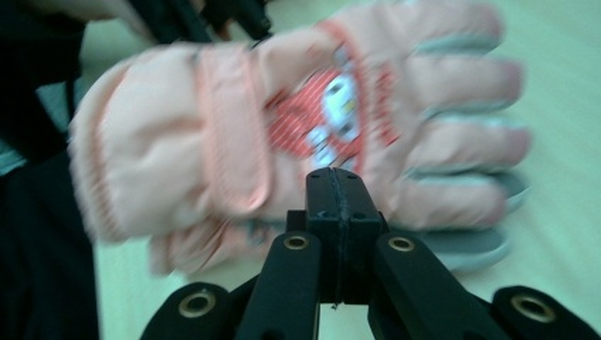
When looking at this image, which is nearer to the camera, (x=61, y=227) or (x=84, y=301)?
(x=84, y=301)

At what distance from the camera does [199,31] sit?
0.608 feet

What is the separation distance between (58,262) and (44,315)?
1.68 inches

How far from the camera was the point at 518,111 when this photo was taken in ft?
0.721

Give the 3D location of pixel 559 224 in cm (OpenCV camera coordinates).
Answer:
(14.8, 3.1, 17.5)

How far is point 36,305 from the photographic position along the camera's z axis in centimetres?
25.3

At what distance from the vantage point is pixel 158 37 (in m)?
0.183

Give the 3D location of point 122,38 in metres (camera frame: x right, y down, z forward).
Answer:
(-0.200, -0.147, 0.344)

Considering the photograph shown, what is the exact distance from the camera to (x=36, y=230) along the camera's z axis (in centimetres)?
28.8

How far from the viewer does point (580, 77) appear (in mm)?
229

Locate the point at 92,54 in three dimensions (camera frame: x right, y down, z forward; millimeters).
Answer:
(-227, -127, 335)

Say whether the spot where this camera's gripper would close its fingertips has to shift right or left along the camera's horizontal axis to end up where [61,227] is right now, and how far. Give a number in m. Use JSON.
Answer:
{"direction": "left", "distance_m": 0.234}

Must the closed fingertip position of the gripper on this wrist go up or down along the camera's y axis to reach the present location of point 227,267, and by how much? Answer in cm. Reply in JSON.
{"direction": "down", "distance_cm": 5.2}

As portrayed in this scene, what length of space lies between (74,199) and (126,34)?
7.49 inches

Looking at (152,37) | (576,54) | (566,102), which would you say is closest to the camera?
(152,37)

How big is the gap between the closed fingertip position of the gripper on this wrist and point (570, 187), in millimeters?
172

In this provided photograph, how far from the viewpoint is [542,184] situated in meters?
0.189

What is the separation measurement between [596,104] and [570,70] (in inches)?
1.40

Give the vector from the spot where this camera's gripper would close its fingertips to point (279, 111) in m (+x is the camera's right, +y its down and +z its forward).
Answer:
(-0.018, -0.034, 0.033)

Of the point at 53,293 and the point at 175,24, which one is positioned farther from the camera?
the point at 53,293

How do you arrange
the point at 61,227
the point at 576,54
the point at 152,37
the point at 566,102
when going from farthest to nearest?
the point at 61,227 → the point at 576,54 → the point at 566,102 → the point at 152,37

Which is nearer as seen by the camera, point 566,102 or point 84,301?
point 566,102

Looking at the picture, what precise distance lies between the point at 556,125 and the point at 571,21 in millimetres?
121

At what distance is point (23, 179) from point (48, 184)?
0.116 ft

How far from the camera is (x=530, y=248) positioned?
170mm

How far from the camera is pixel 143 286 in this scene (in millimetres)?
187

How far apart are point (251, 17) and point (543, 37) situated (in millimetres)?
241
